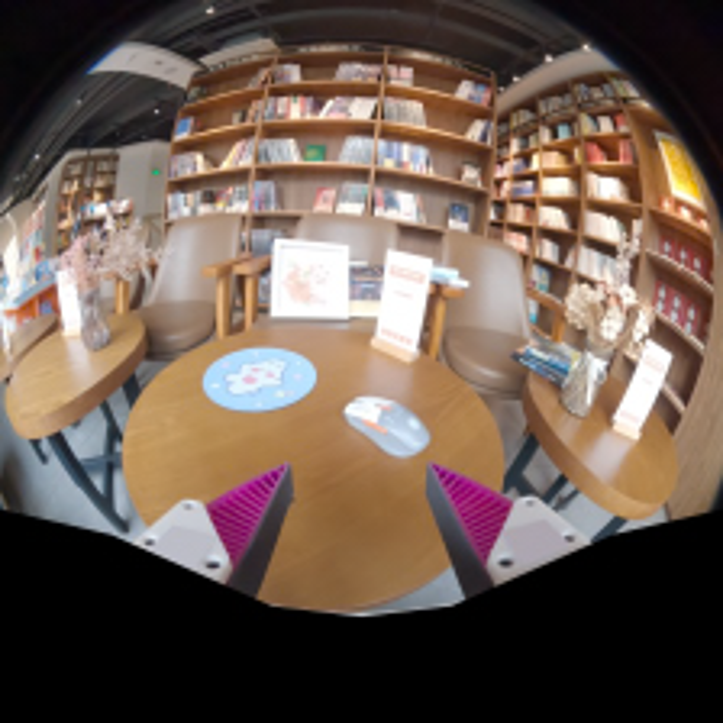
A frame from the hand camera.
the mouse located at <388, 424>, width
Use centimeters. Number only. 6
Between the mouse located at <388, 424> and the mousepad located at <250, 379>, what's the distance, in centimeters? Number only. 25
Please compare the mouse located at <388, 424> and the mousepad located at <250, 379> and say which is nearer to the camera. mouse
